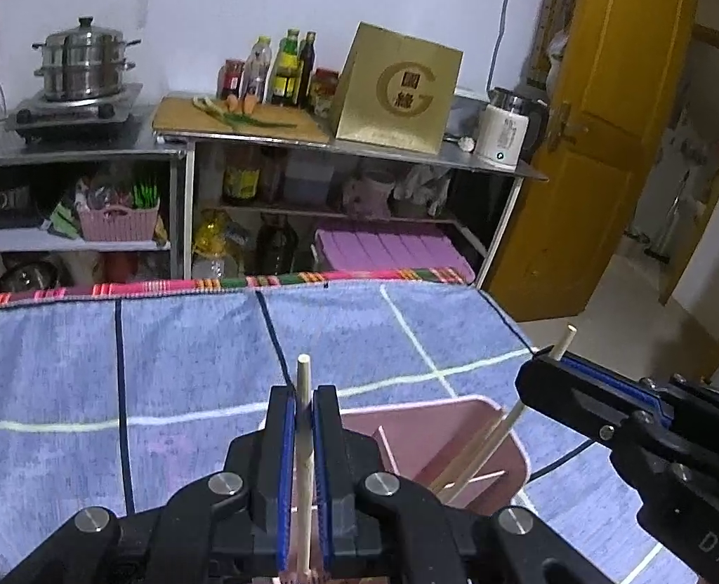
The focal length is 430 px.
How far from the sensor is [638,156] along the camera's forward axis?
1.564 m

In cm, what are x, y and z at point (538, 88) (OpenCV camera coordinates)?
(78.7, -85.2, 158.7)

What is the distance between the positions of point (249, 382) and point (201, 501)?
336mm

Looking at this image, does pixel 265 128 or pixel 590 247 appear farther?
pixel 590 247

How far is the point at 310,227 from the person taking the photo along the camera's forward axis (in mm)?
1532

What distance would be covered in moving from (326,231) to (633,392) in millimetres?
1379

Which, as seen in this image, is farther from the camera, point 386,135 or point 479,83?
point 479,83

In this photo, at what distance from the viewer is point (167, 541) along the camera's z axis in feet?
0.197

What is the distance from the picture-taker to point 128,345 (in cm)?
38.5

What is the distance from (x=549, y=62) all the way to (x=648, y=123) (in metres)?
0.517

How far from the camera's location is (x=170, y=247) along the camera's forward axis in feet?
3.499

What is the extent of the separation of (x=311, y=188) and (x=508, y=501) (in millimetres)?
1322

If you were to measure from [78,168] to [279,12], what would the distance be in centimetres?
80.2

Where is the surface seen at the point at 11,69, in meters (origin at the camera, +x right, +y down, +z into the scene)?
(-1.112, -0.743, 0.923)

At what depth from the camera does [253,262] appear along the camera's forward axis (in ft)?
5.087

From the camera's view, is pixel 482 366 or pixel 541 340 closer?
pixel 482 366

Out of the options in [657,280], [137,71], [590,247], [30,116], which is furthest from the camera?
[657,280]

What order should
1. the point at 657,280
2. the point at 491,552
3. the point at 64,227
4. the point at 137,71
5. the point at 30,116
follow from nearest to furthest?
the point at 491,552
the point at 30,116
the point at 64,227
the point at 137,71
the point at 657,280

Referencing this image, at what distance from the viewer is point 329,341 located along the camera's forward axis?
471mm

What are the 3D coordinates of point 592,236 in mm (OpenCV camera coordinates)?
(1067, -245, 1745)

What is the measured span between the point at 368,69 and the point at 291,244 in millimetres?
747

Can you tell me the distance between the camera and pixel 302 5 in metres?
1.179

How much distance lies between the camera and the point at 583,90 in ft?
4.101
